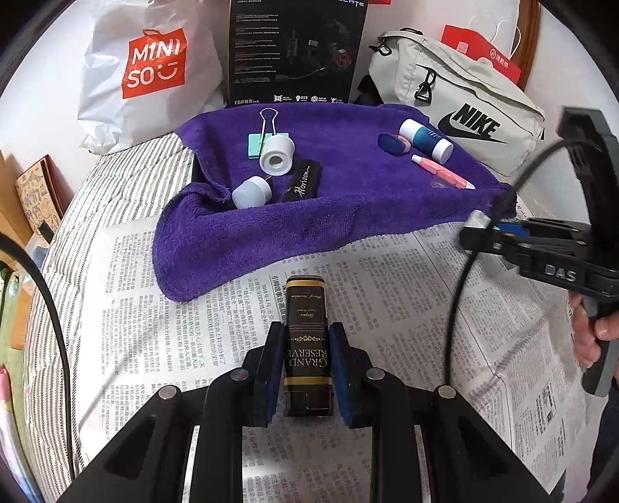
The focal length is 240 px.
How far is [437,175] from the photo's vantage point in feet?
0.79

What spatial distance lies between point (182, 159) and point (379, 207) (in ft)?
0.73

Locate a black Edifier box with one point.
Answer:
(294, 50)

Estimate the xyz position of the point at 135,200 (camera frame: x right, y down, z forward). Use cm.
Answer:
(-17.1, -6.9, 18.7)

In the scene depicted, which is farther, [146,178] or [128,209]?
[146,178]

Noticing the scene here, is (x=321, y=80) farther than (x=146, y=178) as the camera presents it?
Yes

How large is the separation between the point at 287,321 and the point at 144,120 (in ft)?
1.07

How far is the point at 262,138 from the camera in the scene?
0.689 feet

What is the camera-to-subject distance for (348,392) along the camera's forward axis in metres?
0.07

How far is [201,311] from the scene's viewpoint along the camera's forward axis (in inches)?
5.17

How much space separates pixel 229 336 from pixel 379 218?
0.12m

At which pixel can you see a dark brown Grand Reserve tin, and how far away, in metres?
(308, 329), 0.118 metres

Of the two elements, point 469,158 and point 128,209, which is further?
point 469,158

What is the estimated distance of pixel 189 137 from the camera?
186 millimetres

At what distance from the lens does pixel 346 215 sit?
0.487 feet

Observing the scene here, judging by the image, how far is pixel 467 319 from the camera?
5.55 inches

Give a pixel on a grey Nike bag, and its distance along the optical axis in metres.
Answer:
(457,105), 0.264 metres

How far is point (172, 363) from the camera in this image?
0.11 meters

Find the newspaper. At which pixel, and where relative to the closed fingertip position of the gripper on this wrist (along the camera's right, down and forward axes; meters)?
(387, 310), offset (0.052, -0.009, 0.013)

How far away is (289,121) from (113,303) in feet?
0.90

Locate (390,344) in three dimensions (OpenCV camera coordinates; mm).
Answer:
(50, 45, 129)

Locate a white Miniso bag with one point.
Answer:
[147, 74]
